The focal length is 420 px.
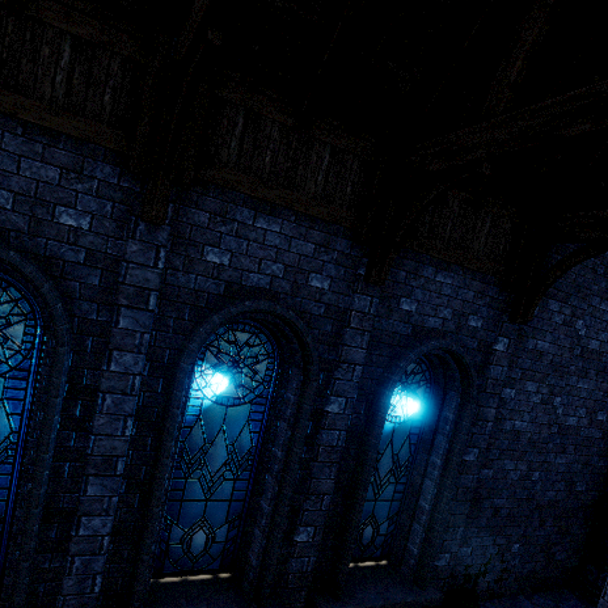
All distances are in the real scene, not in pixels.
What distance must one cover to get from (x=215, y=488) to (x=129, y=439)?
1.64 metres

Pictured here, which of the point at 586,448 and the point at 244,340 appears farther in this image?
the point at 586,448

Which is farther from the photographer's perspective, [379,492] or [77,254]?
[379,492]

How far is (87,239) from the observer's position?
4222 mm

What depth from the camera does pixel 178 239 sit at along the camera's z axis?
4.68 metres

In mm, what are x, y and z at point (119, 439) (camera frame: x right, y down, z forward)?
(-2100, 1547, 4470)

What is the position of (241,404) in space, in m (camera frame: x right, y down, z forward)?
(-0.88, 1.40, 5.66)

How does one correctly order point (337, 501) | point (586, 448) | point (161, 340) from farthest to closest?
point (586, 448) > point (337, 501) > point (161, 340)

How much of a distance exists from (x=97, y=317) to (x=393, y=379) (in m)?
4.02

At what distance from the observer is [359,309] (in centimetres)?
589

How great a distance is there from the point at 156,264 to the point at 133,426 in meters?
1.89

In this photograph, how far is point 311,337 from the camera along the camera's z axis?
532 cm

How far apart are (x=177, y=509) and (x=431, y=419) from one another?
4.41 m

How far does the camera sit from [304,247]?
5.47m

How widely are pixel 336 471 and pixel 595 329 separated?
6082 mm

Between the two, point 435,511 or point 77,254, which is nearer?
point 77,254

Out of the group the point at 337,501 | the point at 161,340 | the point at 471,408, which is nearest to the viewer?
the point at 161,340

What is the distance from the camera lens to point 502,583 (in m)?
8.28

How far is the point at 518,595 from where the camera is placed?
858 centimetres

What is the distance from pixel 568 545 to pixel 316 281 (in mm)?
8548

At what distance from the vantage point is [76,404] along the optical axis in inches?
169

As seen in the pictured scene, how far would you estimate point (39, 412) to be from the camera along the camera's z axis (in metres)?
4.06

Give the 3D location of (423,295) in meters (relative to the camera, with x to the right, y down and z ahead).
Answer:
(1.75, -0.10, 6.51)
